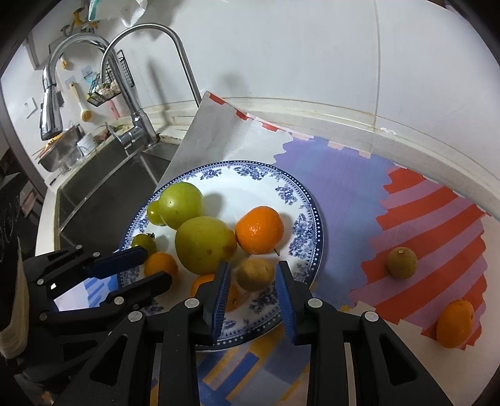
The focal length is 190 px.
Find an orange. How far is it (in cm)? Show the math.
Pixel: (259, 230)
Endpoints: (242, 248), (277, 213)
Apparent span = sqrt((277 - 242)^2 + (248 - 213)^2) = 49 px
Real span: about 4.0 cm
Depth = focal length * real span / apparent span = 190 * 4.0 / 49 = 15.5 cm
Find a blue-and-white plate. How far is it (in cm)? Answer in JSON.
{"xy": [233, 188], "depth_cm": 22.8}
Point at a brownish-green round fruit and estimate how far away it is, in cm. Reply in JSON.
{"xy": [402, 259], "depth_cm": 11.7}
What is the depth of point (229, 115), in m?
0.26
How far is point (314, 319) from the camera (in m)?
0.07
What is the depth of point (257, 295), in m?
0.14
